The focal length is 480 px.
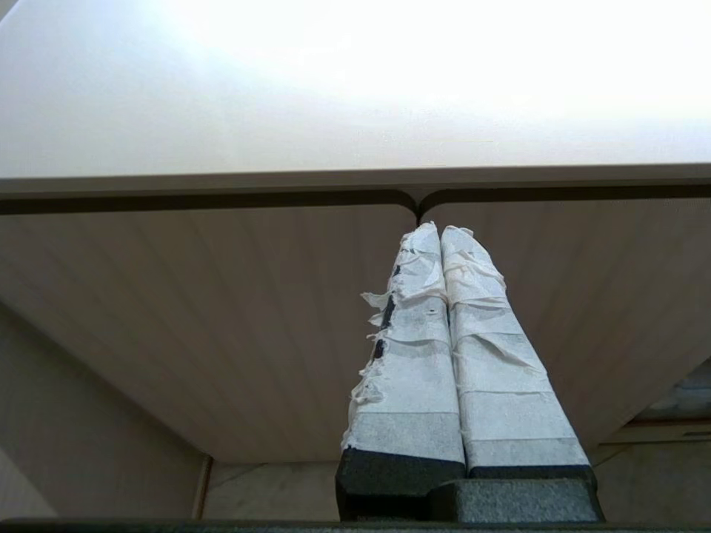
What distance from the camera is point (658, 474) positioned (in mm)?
1029

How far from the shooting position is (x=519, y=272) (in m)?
0.449

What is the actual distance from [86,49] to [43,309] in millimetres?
266

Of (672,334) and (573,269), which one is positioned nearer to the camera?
(573,269)

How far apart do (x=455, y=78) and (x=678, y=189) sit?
0.200m

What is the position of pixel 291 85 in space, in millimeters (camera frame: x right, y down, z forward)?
(-50, -146, 397)

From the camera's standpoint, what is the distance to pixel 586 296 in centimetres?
48.5

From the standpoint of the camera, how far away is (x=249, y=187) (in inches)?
14.19

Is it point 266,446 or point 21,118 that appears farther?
point 266,446

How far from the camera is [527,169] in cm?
33.8

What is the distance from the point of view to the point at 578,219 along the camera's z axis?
1.257ft

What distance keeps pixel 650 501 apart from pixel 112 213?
118.1 cm

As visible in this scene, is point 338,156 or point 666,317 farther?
point 666,317

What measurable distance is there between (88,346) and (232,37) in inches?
15.64

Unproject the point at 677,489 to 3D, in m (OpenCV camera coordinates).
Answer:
(0.724, 0.503, 1.006)

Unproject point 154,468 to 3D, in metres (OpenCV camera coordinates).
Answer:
(-0.367, 0.372, 0.913)

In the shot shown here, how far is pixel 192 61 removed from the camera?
16.59 inches

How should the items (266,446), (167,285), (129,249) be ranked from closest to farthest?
1. (129,249)
2. (167,285)
3. (266,446)

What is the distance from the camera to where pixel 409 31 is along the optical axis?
1.428 ft

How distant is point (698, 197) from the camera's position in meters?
0.358

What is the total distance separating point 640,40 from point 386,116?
0.256 metres

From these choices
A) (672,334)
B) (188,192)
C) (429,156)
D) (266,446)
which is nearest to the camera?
(429,156)

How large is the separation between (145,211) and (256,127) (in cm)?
10.7
